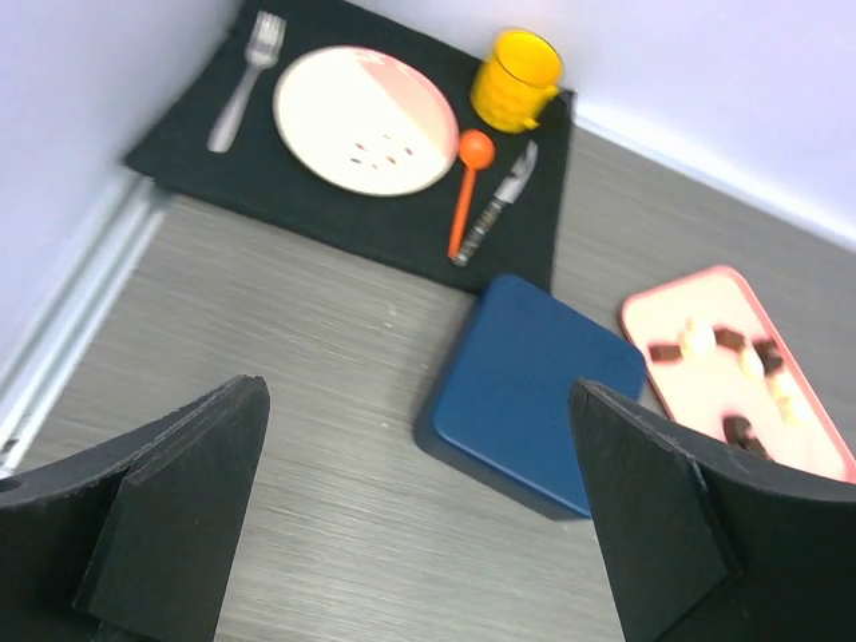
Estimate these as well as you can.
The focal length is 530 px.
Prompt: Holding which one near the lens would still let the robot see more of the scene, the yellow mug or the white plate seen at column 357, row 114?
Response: The yellow mug

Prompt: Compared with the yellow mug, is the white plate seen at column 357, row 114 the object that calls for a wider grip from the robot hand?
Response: Yes

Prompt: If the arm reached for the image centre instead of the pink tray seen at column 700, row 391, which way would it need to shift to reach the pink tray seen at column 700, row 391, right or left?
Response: Right

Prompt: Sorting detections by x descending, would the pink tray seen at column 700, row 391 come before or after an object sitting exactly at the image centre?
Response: Before

